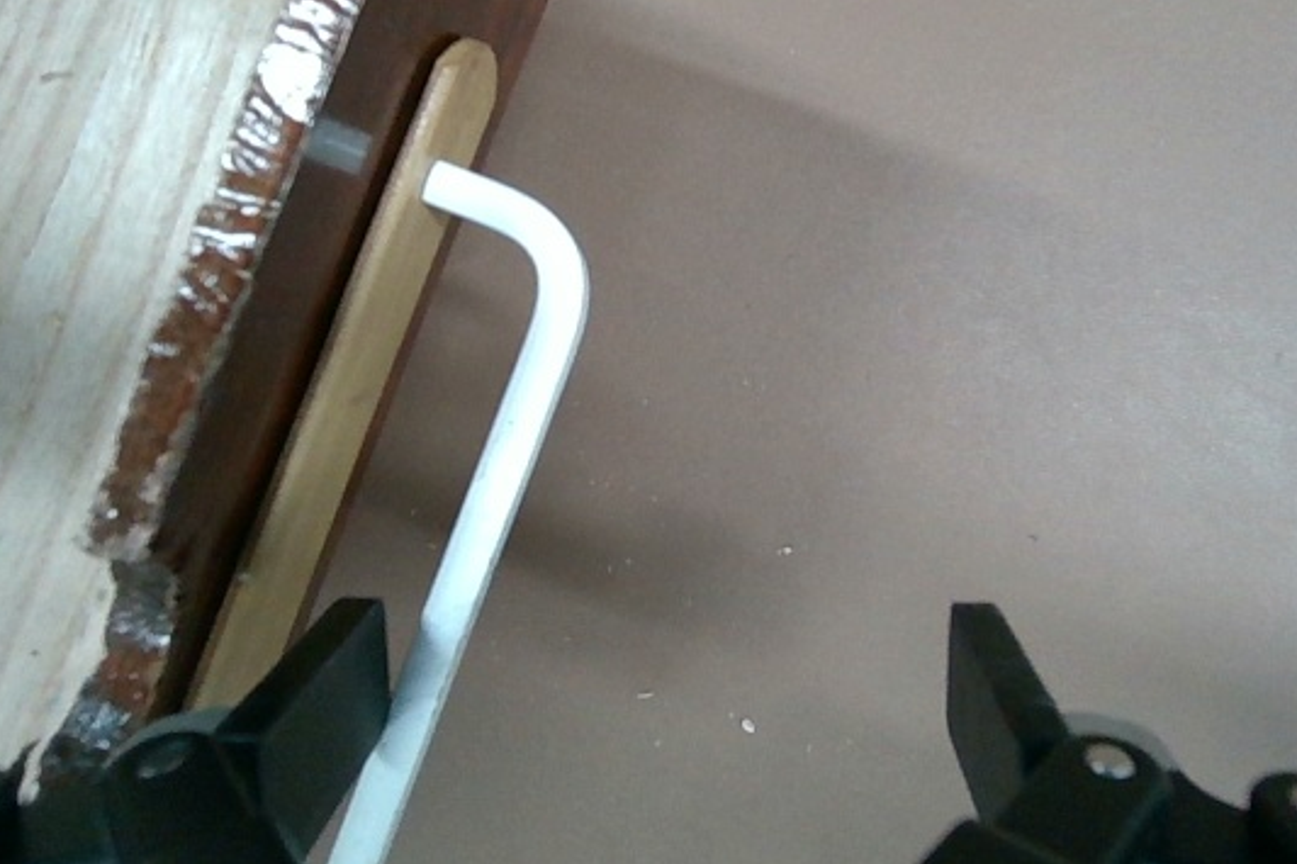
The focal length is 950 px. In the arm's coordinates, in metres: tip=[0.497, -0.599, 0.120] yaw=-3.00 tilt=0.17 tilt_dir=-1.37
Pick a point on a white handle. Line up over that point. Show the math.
White handle: at (483, 200)
Spot straight below the gripper: (703, 533)
Offset right in the image ≈ -0.022 m
Offset up in the image ≈ 0.073 m
Image right, in the arm's axes = (cos(yaw), sin(yaw)) = (cos(-3.00), sin(-3.00)) = (-0.990, -0.141)
Image up, in the arm's axes = (-sin(yaw), cos(yaw)) = (0.141, -0.990)
Move = offset right × image right + offset up × image up = -0.022 × (-0.990, -0.141) + 0.073 × (0.141, -0.990) = (0.032, -0.069) m
Target = tip + move = (0.497, -0.599) + (0.032, -0.069) = (0.529, -0.668) m
Length of the move = √(0.032² + (-0.069)²) = 0.076 m
Lined up already (within 0.02 m)? 0.076 ≥ 0.02, so no
